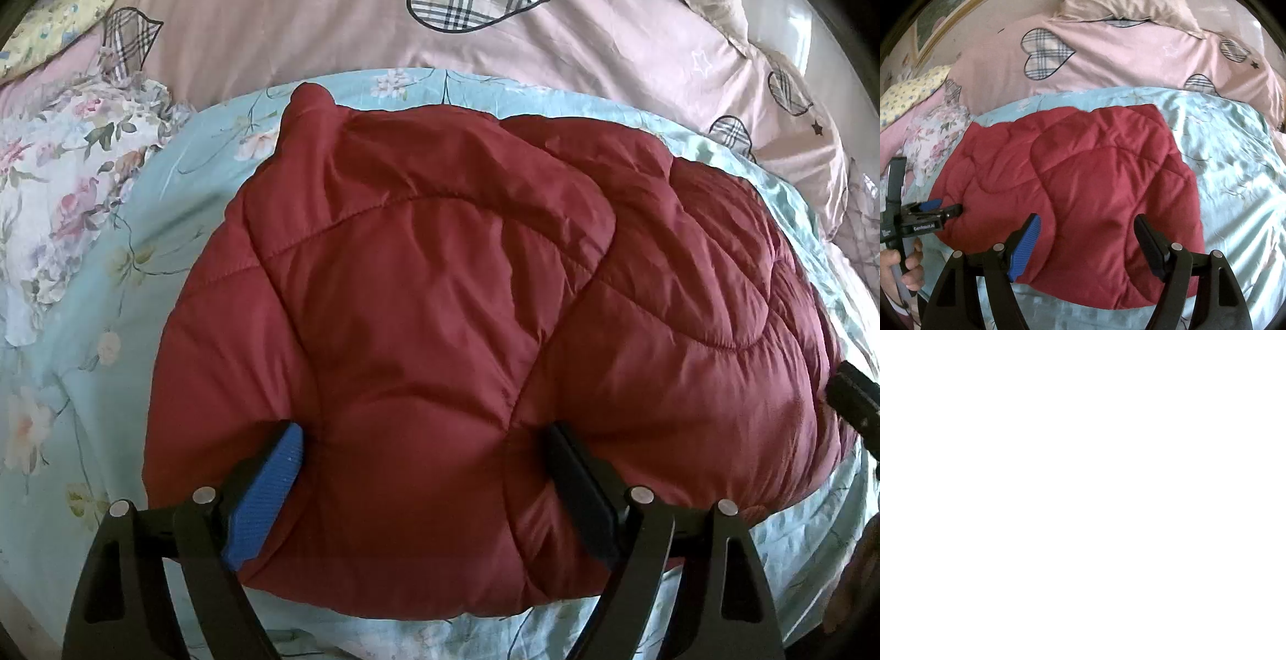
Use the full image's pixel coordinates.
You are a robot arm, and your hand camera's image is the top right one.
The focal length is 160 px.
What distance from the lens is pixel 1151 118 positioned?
22.2cm

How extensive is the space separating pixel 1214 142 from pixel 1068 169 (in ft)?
1.129

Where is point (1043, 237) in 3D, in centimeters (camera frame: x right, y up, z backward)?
(-3.7, -5.6, -12.6)

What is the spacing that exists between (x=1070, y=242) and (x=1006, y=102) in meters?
0.635

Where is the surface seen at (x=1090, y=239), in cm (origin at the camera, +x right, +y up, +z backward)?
(0.4, -5.3, -12.0)

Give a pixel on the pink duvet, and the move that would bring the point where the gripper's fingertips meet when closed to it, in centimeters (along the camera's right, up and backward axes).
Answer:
[1108, 58], offset (7.1, 40.7, -27.1)

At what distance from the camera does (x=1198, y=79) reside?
1.261ft

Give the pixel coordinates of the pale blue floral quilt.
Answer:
(1235, 164)

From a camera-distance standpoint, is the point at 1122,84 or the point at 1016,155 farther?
the point at 1122,84

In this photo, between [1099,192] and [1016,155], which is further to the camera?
[1016,155]

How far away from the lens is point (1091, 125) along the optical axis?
201 mm

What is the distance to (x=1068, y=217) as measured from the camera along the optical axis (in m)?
0.132

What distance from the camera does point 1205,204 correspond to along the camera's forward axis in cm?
18.2

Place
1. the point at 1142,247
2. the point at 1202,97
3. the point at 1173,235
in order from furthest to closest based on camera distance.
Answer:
the point at 1202,97
the point at 1173,235
the point at 1142,247

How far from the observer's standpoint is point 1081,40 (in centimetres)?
36.9

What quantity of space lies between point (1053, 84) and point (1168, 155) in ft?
1.599

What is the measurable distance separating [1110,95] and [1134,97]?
76 mm

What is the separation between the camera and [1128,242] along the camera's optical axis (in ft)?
0.394

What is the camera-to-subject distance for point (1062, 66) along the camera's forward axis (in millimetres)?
439
